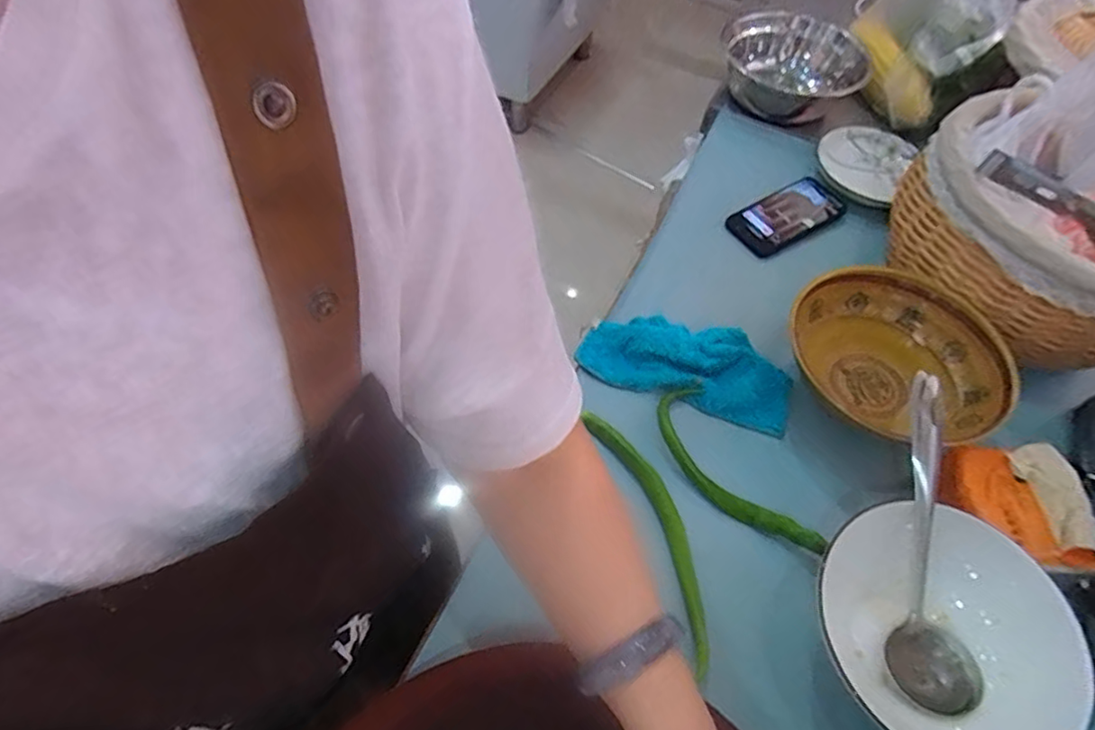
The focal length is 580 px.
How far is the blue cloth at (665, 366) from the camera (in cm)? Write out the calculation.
Edge pixels: (586, 333), (789, 396)
True span across the view ~ 22.3 cm
Span in pixels = sqrt((789 - 586)**2 + (396 - 333)**2) = 213 px
Depth = focal length * true span / span in pixels = 580 * 22.3 / 213 = 60.7 cm
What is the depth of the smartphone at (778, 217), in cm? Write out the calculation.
Edge pixels: (740, 241), (830, 192)
True span across the view ~ 13.0 cm
Span in pixels = sqrt((830 - 740)**2 + (241 - 192)**2) = 102 px
Depth = focal length * true span / span in pixels = 580 * 13.0 / 102 = 73.9 cm
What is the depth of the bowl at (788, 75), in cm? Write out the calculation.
Edge pixels: (726, 68), (870, 68)
True span across the view ~ 21.4 cm
Span in pixels = 870 - 726 = 144 px
Depth = focal length * true span / span in pixels = 580 * 21.4 / 144 = 86.2 cm
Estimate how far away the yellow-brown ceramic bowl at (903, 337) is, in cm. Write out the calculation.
Edge pixels: (795, 298), (1008, 417)
True span across the view ~ 24.8 cm
Span in pixels = sqrt((1008 - 795)**2 + (417 - 298)**2) = 244 px
Depth = focal length * true span / span in pixels = 580 * 24.8 / 244 = 59.0 cm
